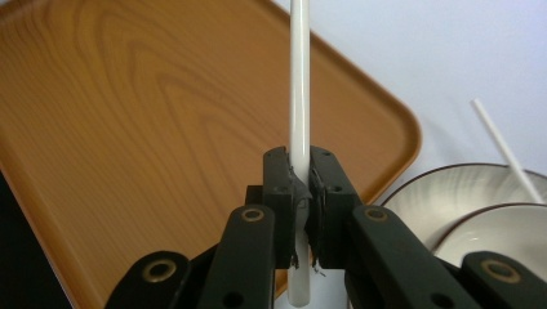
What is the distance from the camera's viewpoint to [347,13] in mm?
272

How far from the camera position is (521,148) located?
0.216 m

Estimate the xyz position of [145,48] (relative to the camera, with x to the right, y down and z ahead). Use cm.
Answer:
(-12.0, -9.9, 26.2)

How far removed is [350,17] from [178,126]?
0.192 meters

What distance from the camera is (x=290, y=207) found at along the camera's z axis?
79 millimetres

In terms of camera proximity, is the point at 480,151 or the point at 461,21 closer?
the point at 480,151

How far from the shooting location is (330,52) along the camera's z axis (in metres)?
0.244

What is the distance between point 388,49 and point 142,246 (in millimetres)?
262

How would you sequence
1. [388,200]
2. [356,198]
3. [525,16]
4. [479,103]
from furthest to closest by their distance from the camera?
1. [525,16]
2. [479,103]
3. [388,200]
4. [356,198]

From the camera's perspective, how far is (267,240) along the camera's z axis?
62 mm

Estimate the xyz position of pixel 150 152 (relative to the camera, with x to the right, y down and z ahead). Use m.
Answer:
(-0.098, -0.001, 0.223)

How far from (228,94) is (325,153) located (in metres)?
0.152

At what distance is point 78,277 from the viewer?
0.191 metres

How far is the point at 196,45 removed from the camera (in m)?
0.260

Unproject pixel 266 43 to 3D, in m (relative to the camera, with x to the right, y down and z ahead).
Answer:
(-0.006, -0.103, 0.258)

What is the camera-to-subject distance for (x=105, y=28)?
27.3 cm

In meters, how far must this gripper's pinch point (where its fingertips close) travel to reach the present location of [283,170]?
0.022

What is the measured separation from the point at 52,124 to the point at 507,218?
327 mm

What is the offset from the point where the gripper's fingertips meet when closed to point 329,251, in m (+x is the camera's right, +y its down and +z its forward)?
(0.007, 0.021, -0.034)

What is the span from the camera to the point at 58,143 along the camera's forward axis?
0.230 metres

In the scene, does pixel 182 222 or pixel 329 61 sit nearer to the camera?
pixel 182 222

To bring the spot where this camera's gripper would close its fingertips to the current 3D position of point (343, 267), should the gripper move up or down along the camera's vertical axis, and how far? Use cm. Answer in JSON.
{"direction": "down", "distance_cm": 2.5}

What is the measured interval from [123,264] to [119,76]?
0.162 meters

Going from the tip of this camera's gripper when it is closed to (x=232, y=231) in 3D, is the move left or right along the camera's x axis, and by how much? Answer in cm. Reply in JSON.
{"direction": "left", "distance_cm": 1.8}

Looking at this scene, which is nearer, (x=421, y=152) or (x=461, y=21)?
(x=421, y=152)

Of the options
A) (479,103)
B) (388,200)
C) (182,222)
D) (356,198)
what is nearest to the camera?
(356,198)

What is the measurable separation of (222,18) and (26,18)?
201mm
